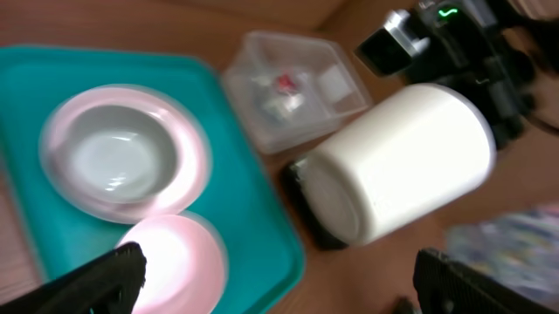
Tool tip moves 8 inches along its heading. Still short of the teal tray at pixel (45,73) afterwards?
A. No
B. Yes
B.
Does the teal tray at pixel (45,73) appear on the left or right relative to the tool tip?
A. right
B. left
B.
